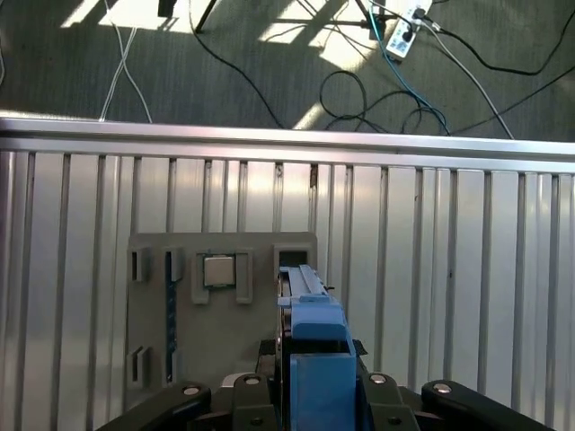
Would the small square silver chip go between two walls 0.02 m apart? -> no
Checking: how far is the small square silver chip from my camera right now, in meters? Answer in a sentence. -> That's 0.382 m.
Along the viewing direction, how far away is the flat grey holder plate, in meters? Tell me briefly. -> Close to 0.389 m.
